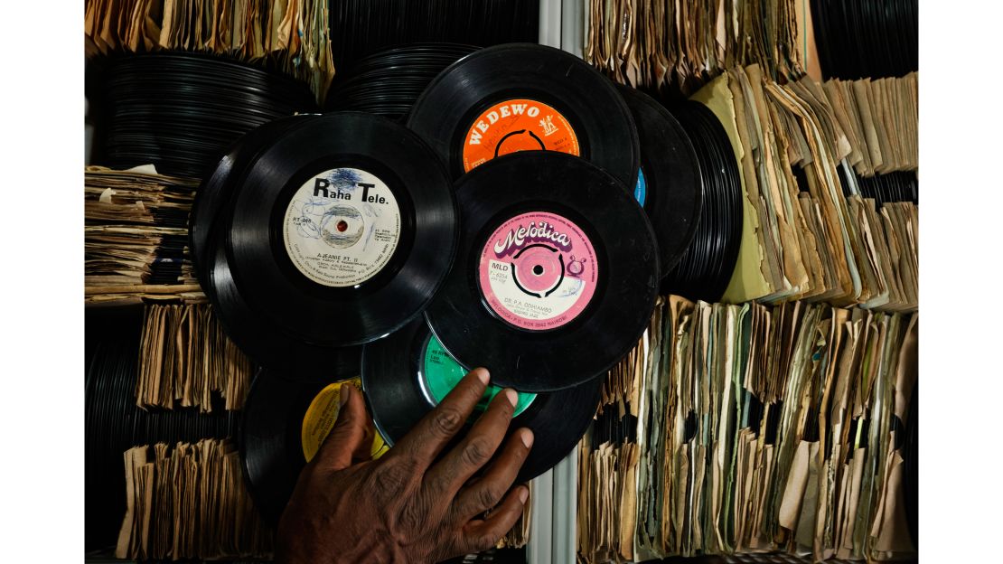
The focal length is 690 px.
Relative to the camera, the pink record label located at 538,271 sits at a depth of 0.52 metres.
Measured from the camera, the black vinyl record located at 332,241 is 0.51 metres away.
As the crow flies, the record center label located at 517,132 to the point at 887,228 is 0.32 metres.
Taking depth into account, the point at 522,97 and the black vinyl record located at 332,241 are 0.19 metres apart.
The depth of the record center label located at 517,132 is 0.54 metres.
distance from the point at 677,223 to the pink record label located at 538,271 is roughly 0.12 metres
